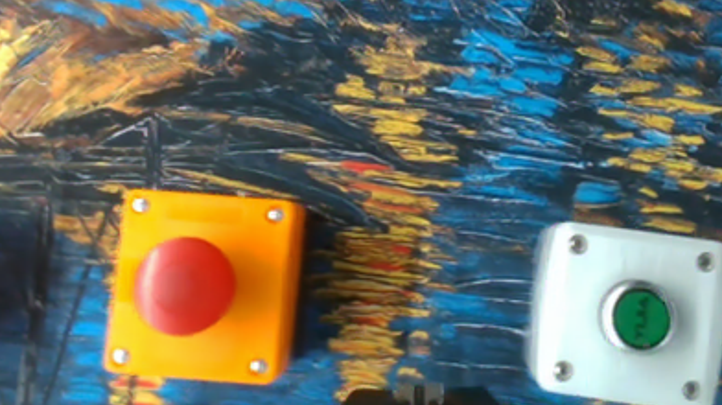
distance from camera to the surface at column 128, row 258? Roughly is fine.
14 inches, roughly.
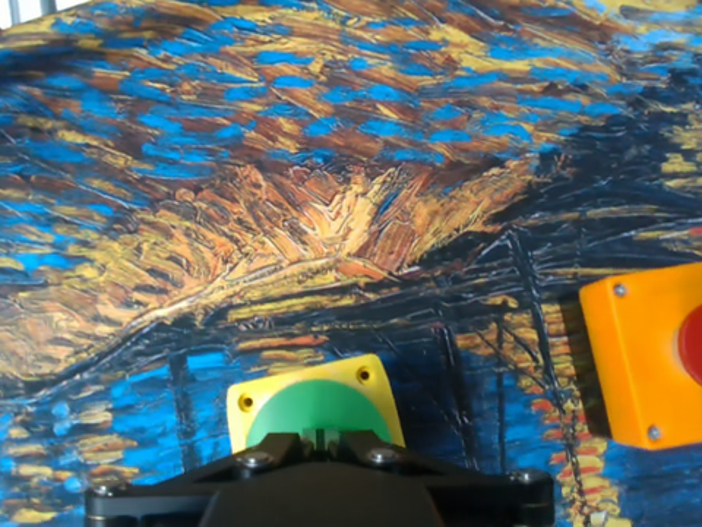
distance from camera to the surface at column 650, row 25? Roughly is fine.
16 inches, roughly.
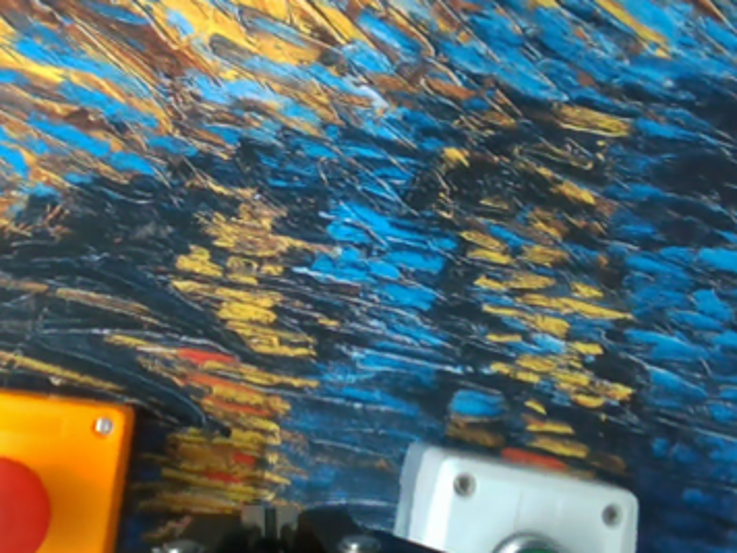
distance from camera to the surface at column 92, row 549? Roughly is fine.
13 inches, roughly.
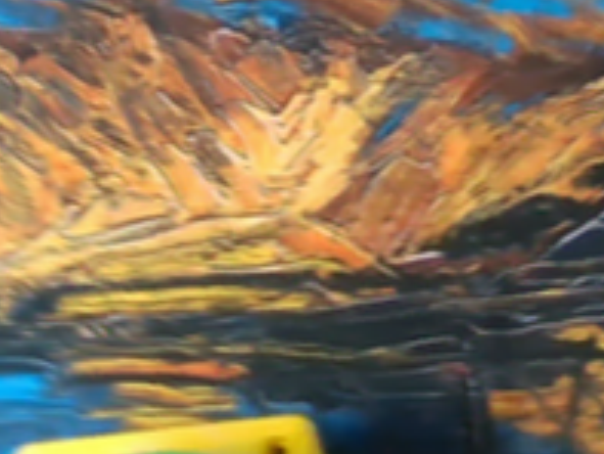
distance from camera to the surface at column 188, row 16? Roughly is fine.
16 inches, roughly.
